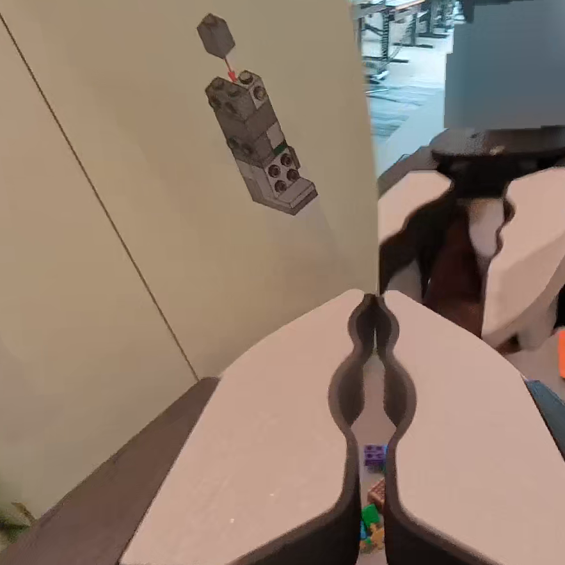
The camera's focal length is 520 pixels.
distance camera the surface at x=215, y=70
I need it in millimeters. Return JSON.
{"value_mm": 125}
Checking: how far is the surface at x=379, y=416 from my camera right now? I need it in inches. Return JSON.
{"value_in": 17.3}
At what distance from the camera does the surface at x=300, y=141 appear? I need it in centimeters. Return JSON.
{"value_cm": 13.2}
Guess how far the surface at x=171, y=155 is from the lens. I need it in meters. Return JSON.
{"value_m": 0.131}
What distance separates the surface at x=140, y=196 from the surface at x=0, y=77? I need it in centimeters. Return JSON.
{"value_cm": 3.4}
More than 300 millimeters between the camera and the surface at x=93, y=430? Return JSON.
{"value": false}
